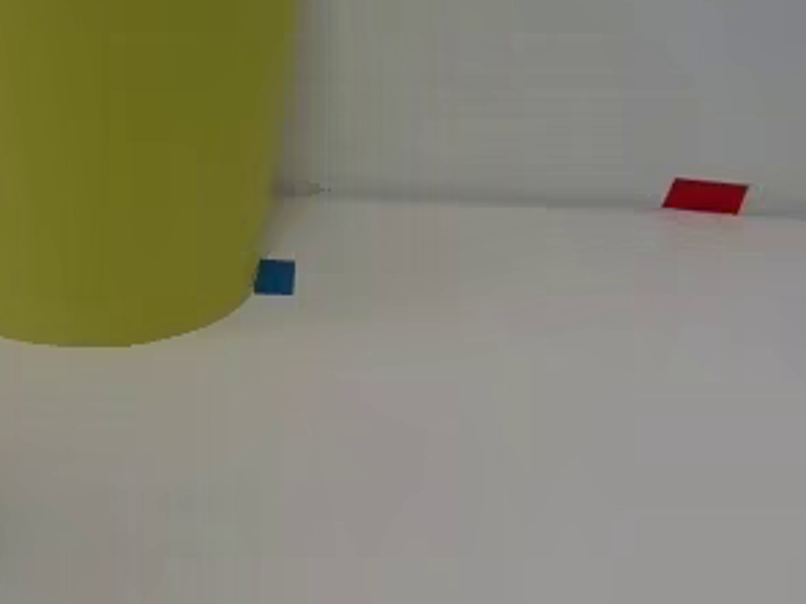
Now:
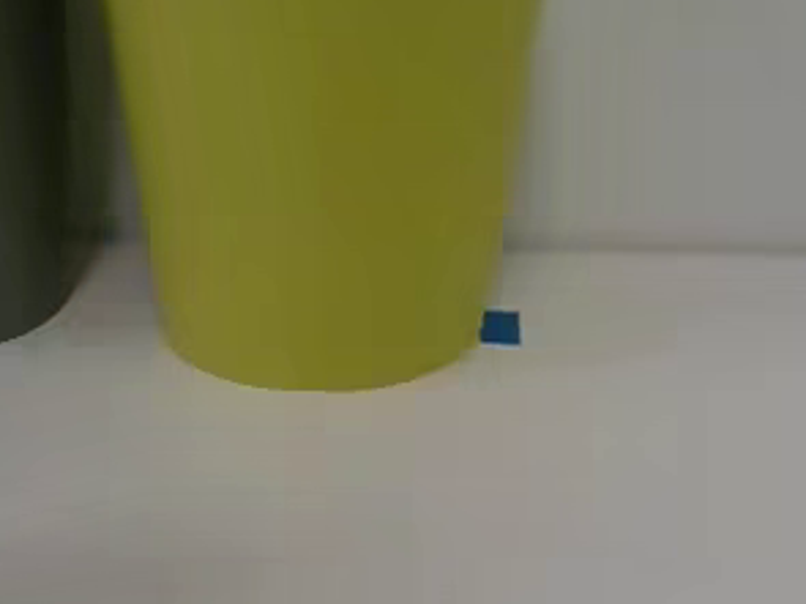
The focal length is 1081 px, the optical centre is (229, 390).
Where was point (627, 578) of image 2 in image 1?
[372, 539]
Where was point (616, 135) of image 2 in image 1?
[393, 85]
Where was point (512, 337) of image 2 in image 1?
[286, 287]
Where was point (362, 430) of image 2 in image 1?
[128, 389]
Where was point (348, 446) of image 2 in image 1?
[113, 407]
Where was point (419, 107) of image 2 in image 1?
[180, 64]
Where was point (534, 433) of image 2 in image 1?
[297, 390]
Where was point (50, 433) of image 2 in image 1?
out of view
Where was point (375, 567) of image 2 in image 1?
[130, 535]
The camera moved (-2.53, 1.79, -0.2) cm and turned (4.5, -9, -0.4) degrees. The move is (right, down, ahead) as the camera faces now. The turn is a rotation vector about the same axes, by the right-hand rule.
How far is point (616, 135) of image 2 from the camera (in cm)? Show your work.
In image 1: (393, 85)
Lens distortion: small
Corrected for the turn = (393, 85) rotated by (-4.5, 9, 0.4) degrees = (569, 167)
Shift in x = 569 - 616 = -47 px
Pixels from centre = 569 - 229 = 340 px
Depth = (focal length * move right - pixels from centre * move ahead) / shift = (1081 * (-2.53) - 340 * (-0.2)) / (-47) = (-2734.93 - (-68)) / (-47) = -2666.93 / (-47) = 56.7 cm
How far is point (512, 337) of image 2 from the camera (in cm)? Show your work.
In image 1: (286, 287)
Lens distortion: small
Corrected for the turn = (286, 287) rotated by (-4.5, 9, 0.4) degrees = (459, 372)
Shift in x = 459 - 512 = -53 px
Pixels from centre = 459 - 229 = 230 px
Depth = (focal length * move right - pixels from centre * move ahead) / shift = (1081 * (-2.53) - 230 * (-0.2)) / (-53) = (-2734.93 - (-46)) / (-53) = -2688.93 / (-53) = 50.7 cm
